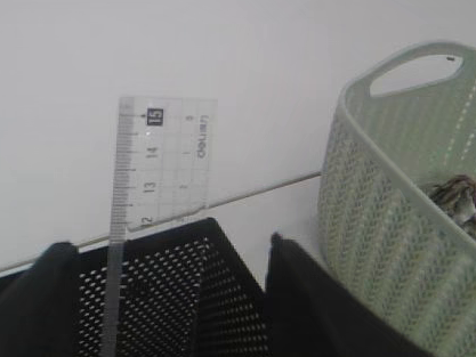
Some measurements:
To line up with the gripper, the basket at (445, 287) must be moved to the left in this image.
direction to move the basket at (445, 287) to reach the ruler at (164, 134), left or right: left
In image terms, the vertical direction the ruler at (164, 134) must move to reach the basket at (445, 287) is down.
